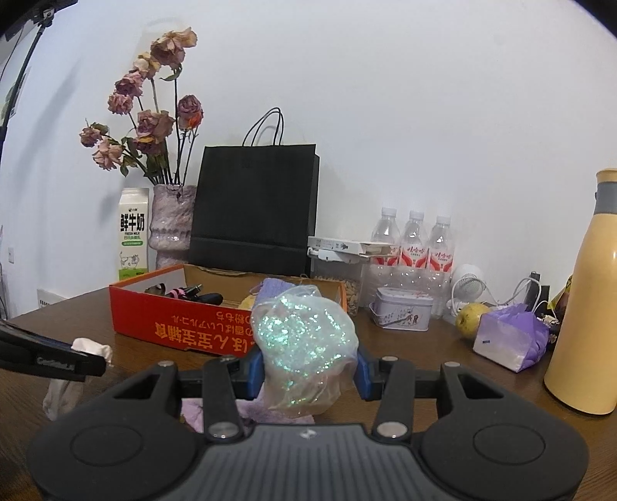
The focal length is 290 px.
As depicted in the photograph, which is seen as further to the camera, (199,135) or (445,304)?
(199,135)

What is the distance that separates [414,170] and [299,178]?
0.269m

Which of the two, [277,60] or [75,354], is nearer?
[75,354]

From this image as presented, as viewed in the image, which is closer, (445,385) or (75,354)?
(445,385)

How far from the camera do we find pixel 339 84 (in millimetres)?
569

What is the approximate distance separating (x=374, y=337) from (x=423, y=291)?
0.613 ft

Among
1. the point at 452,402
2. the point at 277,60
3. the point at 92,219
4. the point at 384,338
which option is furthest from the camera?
the point at 92,219

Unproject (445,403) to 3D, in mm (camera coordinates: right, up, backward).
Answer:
(40, -37, -72)

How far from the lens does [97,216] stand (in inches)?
28.88

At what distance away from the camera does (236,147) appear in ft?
1.749

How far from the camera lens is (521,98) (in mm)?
485

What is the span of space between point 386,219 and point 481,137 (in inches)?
13.06

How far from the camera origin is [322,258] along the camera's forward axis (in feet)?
1.730

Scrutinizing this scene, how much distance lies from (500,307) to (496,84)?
57.2 cm

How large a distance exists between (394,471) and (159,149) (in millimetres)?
628

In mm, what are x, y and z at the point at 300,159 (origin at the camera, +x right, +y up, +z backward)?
(-17, 222, -502)

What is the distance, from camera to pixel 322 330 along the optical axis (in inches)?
4.80

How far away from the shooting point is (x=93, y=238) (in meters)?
0.750

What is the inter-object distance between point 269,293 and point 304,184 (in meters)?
0.221

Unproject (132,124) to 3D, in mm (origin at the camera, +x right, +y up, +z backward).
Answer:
(-545, 473, -662)

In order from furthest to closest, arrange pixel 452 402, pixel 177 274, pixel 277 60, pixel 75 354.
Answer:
pixel 277 60 → pixel 177 274 → pixel 75 354 → pixel 452 402

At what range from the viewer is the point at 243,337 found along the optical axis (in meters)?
0.320

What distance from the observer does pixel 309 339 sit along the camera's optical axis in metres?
0.119
